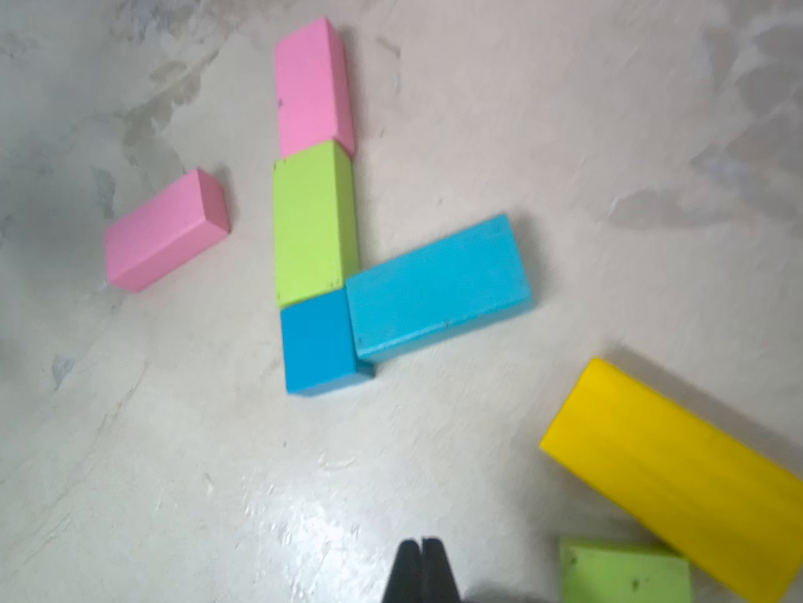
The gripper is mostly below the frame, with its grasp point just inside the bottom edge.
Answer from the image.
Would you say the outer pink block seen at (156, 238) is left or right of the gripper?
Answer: Going by the photo, left.
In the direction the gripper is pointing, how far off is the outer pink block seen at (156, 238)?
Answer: The outer pink block seen at (156, 238): 12.7 centimetres.
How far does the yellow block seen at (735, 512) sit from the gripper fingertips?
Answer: Distance is 7.5 centimetres.
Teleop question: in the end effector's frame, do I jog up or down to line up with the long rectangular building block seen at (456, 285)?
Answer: It's up.
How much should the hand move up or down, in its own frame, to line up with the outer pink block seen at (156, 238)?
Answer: It's 3.7 centimetres up in the gripper's frame.
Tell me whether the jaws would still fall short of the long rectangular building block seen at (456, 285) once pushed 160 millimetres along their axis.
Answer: No
